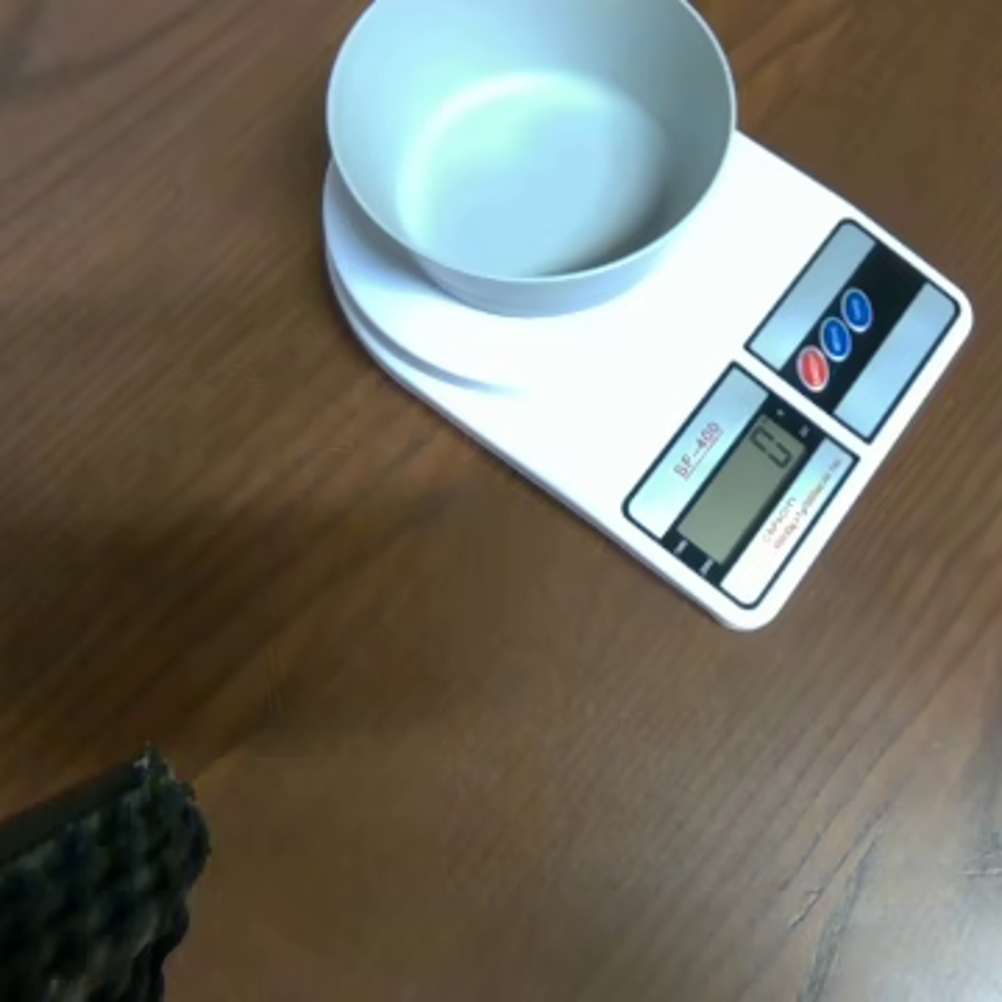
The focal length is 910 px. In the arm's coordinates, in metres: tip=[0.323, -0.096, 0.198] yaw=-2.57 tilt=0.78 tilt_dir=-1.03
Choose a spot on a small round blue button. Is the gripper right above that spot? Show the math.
Small round blue button: at (858, 310)
Where the gripper would land: (602, 805)
Offset right in the picture ≈ 0.088 m
Offset up in the picture ≈ 0.169 m
Picture right, in the arm's axes = (cos(yaw), sin(yaw)) = (cos(-2.57), sin(-2.57)) = (-0.841, -0.541)
Picture up, in the arm's axes = (-sin(yaw), cos(yaw)) = (0.541, -0.841)
Move = offset right * picture right + offset up * picture up = 0.088 * (-0.841, -0.541) + 0.169 * (0.541, -0.841) = (0.017, -0.190) m
New position = tip + move = (0.323, -0.096) + (0.017, -0.190) = (0.340, -0.286) m
Distance to move = sqrt(0.017^2 + (-0.190)^2) = 0.191 m
Lined up (within 0.02 m)? 0.191 >= 0.02, so no
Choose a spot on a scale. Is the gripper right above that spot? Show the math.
Scale: at (697, 407)
Where the gripper would land: (602, 805)
Offset right in the picture ≈ 0.029 m
Offset up in the picture ≈ 0.129 m
Picture right, in the arm's axes = (cos(yaw), sin(yaw)) = (cos(-2.57), sin(-2.57)) = (-0.841, -0.541)
Picture up, in the arm's axes = (-sin(yaw), cos(yaw)) = (0.541, -0.841)
Move = offset right * picture right + offset up * picture up = 0.029 * (-0.841, -0.541) + 0.129 * (0.541, -0.841) = (0.045, -0.124) m
New position = tip + move = (0.323, -0.096) + (0.045, -0.124) = (0.368, -0.220) m
Distance to move = sqrt(0.045^2 + (-0.124)^2) = 0.132 m
Lined up (within 0.02 m)? 0.132 >= 0.02, so no
